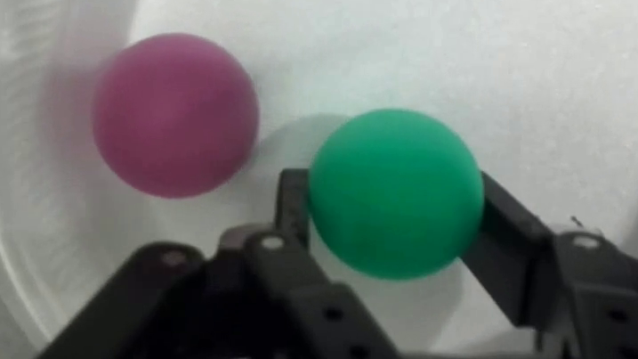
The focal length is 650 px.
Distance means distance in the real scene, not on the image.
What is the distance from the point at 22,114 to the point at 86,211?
0.104ft

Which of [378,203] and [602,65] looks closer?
[378,203]

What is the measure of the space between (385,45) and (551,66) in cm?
4.7

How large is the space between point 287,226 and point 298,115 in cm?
5.3

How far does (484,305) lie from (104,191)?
118mm

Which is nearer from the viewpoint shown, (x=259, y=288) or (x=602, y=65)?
(x=259, y=288)

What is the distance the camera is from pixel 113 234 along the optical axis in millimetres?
179

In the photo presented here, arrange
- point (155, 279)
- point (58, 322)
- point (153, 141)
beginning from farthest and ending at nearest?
point (58, 322) > point (153, 141) > point (155, 279)

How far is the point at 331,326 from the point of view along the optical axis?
0.097m

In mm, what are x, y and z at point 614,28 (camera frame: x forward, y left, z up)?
(184, -80, 42)

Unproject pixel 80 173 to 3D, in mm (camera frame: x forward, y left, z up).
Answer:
(169, 63, 2)

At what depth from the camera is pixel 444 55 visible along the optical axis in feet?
0.596

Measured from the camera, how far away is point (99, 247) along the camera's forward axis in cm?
17.7

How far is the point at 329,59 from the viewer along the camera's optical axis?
0.583 feet

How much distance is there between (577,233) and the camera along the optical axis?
0.135 m

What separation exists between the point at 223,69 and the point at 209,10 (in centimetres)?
2.7

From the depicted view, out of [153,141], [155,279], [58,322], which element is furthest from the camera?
[58,322]

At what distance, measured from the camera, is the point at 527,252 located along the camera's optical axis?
0.136 m

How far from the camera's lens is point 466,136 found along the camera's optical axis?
191mm

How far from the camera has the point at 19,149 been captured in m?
0.158

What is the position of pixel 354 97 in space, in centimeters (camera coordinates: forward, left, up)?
(18.2, -1.0, 2.3)

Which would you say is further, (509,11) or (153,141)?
(509,11)

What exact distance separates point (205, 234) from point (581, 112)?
4.42 inches
